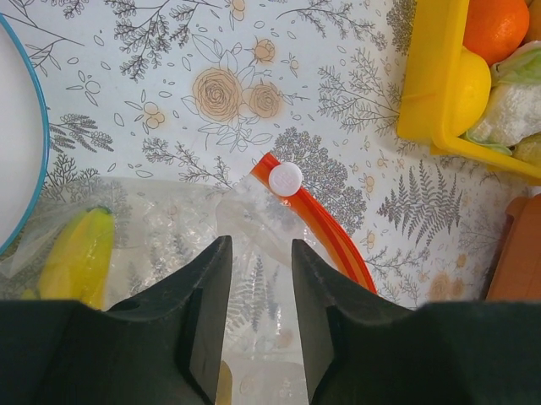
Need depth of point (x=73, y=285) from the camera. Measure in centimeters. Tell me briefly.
Estimated at 15.7 cm.
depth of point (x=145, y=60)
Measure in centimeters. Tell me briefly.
22.2 cm, roughly.
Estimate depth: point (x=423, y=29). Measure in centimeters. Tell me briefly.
33.0 cm.
